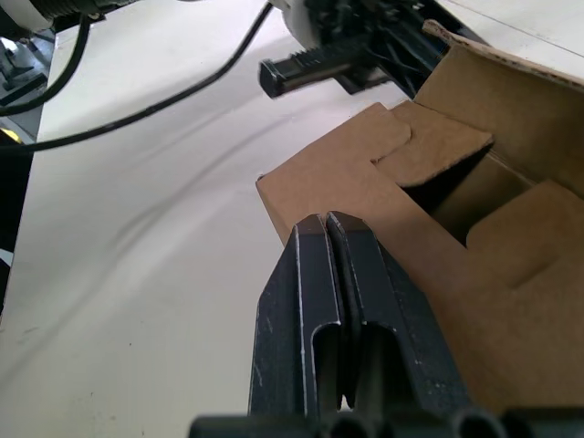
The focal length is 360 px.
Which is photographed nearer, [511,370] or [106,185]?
[511,370]

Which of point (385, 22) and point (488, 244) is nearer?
point (488, 244)

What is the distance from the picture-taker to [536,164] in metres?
0.102

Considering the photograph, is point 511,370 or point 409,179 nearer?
point 511,370

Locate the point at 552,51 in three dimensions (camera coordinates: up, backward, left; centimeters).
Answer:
(11.7, -25.2, -18.6)

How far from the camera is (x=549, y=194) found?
9.7cm

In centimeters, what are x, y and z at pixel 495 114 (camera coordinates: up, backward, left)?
(3.1, -10.9, -6.3)

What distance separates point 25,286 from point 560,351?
26.3cm

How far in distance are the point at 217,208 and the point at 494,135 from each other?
0.157 meters

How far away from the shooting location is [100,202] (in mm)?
252

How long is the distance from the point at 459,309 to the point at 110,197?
0.239 m

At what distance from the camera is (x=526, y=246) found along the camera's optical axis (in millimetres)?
89

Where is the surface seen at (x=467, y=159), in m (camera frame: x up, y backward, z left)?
(0.018, -0.115, -0.057)

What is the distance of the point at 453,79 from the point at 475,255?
6.3cm

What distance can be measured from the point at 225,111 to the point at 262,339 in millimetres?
253

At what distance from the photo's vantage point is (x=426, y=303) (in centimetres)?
6.8

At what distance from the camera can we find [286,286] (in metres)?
0.069

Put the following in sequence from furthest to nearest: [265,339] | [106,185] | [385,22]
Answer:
1. [106,185]
2. [385,22]
3. [265,339]

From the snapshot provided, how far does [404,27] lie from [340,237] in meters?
0.112

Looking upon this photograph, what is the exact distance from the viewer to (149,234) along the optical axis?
8.71 inches

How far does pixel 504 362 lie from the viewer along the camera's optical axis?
74 millimetres

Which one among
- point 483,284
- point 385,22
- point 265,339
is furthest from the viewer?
point 385,22

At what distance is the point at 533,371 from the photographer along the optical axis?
7.2 centimetres
